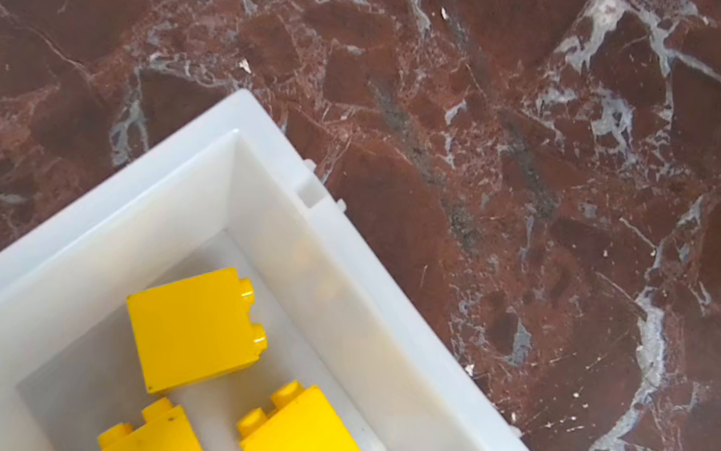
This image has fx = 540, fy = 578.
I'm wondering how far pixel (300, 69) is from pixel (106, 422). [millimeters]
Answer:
I get 166 mm.
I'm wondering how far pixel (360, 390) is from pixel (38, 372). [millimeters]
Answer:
I get 120 mm.
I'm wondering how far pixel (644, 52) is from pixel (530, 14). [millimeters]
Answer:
I get 61 mm.
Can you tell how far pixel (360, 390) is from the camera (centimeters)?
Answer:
That's 19.5 cm.
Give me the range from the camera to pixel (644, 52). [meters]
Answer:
Estimated at 0.311 m.
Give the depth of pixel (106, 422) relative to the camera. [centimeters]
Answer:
Somewhere near 18.2 cm.
